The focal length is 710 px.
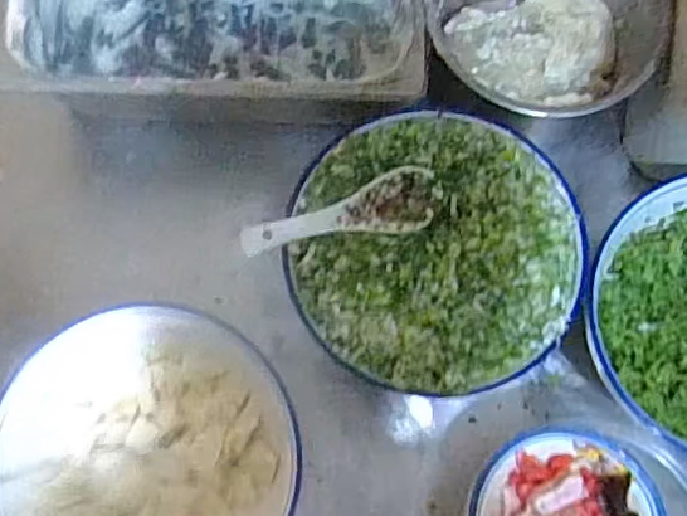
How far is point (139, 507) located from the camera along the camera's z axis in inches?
18.43

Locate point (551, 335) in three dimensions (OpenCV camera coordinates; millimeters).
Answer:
(134, 50, 461)

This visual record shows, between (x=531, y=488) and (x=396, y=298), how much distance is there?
157 millimetres

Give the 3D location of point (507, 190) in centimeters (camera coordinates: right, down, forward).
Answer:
(10.8, -4.4, 47.7)

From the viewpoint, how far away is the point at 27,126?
1.984 ft

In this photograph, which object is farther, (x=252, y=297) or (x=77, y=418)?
(x=252, y=297)

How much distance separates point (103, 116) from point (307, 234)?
24.5cm

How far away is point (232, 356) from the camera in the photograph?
0.491m

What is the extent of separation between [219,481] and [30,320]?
21.3 cm

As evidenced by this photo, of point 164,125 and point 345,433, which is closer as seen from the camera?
point 345,433

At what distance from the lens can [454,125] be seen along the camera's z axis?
505mm

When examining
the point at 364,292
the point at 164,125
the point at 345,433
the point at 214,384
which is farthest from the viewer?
the point at 164,125

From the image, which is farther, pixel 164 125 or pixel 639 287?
pixel 164 125

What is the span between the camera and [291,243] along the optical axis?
476 millimetres

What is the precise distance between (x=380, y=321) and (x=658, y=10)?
313 millimetres

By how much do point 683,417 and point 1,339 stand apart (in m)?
0.509

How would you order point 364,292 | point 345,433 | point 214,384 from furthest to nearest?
point 345,433 > point 214,384 > point 364,292

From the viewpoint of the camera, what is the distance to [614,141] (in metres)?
0.615

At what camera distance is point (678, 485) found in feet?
1.554

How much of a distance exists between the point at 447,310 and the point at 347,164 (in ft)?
0.409

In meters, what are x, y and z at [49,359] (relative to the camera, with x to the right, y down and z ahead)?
(-0.194, 0.067, 0.465)

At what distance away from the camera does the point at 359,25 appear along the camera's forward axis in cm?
63.6

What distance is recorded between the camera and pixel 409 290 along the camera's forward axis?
450 millimetres
